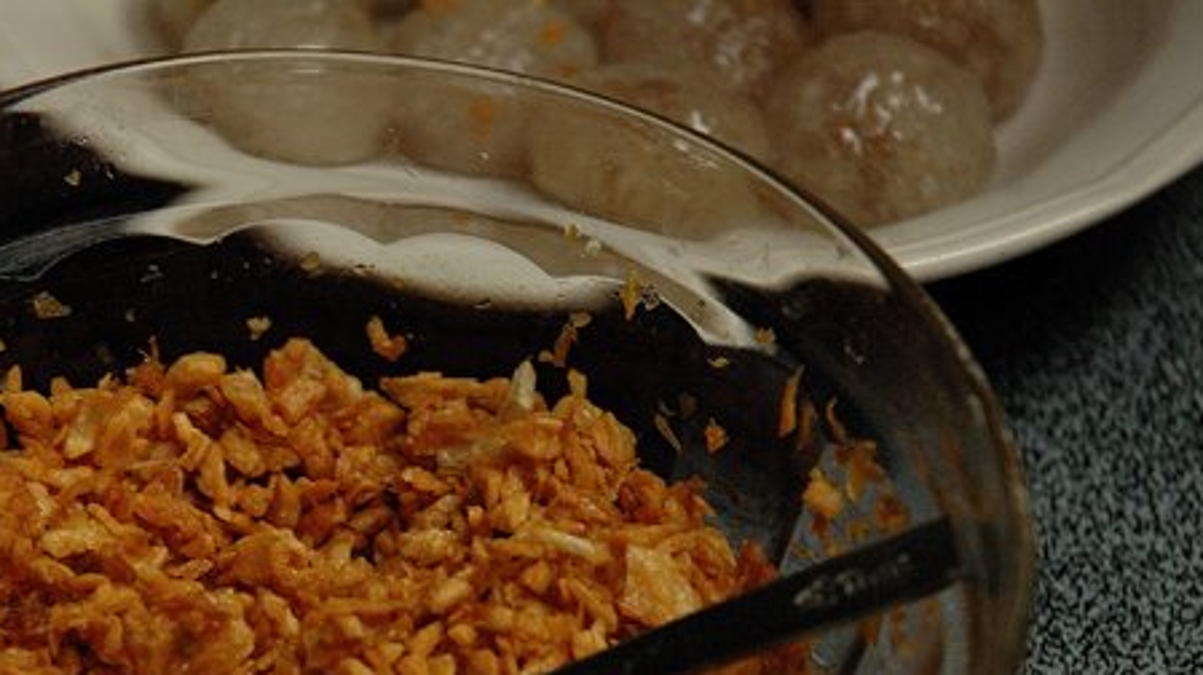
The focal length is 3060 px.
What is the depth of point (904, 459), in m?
0.425
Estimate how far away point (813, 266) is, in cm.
43.9
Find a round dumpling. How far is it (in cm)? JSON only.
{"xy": [880, 127], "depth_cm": 53.6}
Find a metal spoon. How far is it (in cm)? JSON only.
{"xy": [649, 665], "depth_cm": 39.8}
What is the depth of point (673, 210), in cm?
45.2
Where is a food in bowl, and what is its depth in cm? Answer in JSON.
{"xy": [226, 668], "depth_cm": 42.7}
